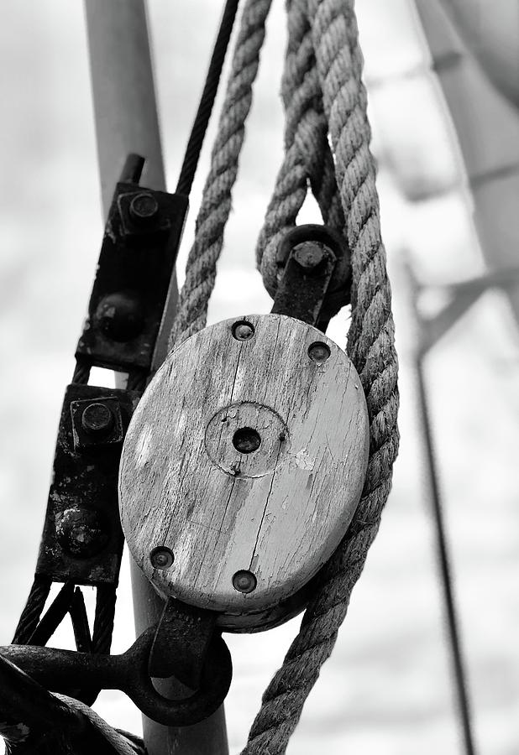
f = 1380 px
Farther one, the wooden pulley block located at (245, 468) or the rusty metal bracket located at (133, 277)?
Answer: rusty metal bracket
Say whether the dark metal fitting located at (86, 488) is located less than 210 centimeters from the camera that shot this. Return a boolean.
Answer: true
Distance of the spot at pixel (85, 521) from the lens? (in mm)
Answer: 892
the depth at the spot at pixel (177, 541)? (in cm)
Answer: 81.1
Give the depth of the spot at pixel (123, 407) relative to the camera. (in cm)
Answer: 91.9
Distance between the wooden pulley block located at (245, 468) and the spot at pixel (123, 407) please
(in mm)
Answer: 130
